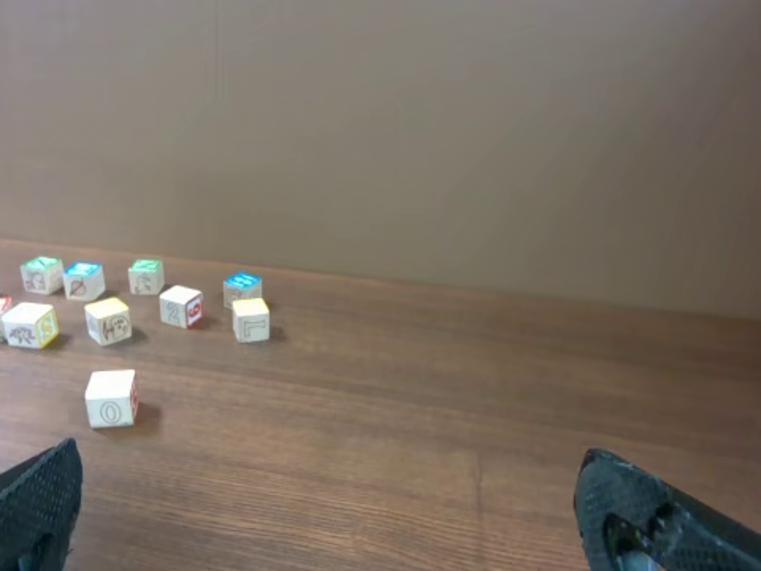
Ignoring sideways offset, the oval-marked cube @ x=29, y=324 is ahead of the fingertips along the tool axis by 317 millimetres.
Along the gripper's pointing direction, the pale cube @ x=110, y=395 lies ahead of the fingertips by 221 millimetres.
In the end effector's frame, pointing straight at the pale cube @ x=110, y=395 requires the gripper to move down.
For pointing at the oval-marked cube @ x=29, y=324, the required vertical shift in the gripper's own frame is down.
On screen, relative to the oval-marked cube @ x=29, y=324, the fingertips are lower.
